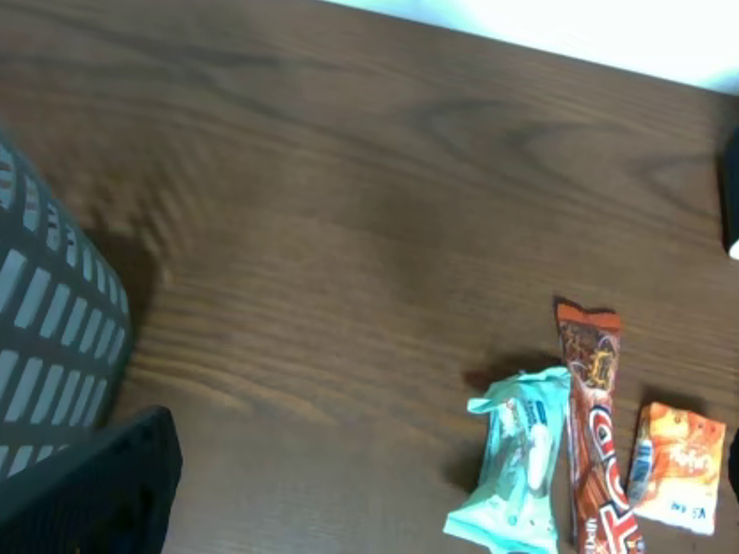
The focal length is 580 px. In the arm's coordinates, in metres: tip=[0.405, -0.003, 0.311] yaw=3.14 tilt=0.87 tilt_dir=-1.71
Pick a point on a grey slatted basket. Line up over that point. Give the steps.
Grey slatted basket: pixel (6, 306)
Spot straight below the gripper: (377, 469)
Gap right in the picture ≈ -0.157 m
Gap up in the picture ≈ 0.056 m
Picture right, in the arm's axes = (cos(yaw), sin(yaw)) = (cos(3.14), sin(3.14)) = (-1.000, 0.002)
Picture up, in the arm's axes = (-sin(yaw), cos(yaw)) = (-0.002, -1.000)
Move = gap right × picture right + gap up × picture up = -0.157 × (-1.000, 0.002) + 0.056 × (-0.002, -1.000) = (0.157, -0.056) m
New position = tip + move = (0.405, -0.003) + (0.157, -0.056) = (0.562, -0.059) m
Length of the move = √(0.157² + (-0.056)²) = 0.167 m
Lined up before moving (within 0.02 m)? 0.167 ≥ 0.02, so no
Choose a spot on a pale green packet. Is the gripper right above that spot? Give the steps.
Pale green packet: pixel (503, 519)
Spot straight below the gripper: (377, 469)
Gap right in the picture ≈ 0.076 m
Gap up in the picture ≈ -0.029 m
Picture right, in the arm's axes = (cos(yaw), sin(yaw)) = (cos(3.14), sin(3.14)) = (-1.000, 0.002)
Picture up, in the arm's axes = (-sin(yaw), cos(yaw)) = (-0.002, -1.000)
Move = gap right × picture right + gap up × picture up = 0.076 × (-1.000, 0.002) + (-0.029) × (-0.002, -1.000) = (-0.076, 0.029) m
New position = tip + move = (0.405, -0.003) + (-0.076, 0.029) = (0.329, 0.026) m
Length of the move = √((-0.076)² + 0.029²) = 0.081 m
Lined up (within 0.02 m)? 0.081 ≥ 0.02, so no
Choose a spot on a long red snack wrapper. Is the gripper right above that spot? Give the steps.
Long red snack wrapper: pixel (604, 519)
Spot straight below the gripper: (377, 469)
Gap right in the picture ≈ 0.144 m
Gap up in the picture ≈ -0.030 m
Picture right, in the arm's axes = (cos(yaw), sin(yaw)) = (cos(3.14), sin(3.14)) = (-1.000, 0.002)
Picture up, in the arm's axes = (-sin(yaw), cos(yaw)) = (-0.002, -1.000)
Move = gap right × picture right + gap up × picture up = 0.144 × (-1.000, 0.002) + (-0.030) × (-0.002, -1.000) = (-0.144, 0.030) m
New position = tip + move = (0.405, -0.003) + (-0.144, 0.030) = (0.261, 0.027) m
Length of the move = √((-0.144)² + 0.030²) = 0.147 m
Lined up (within 0.02 m)? 0.147 ≥ 0.02, so no
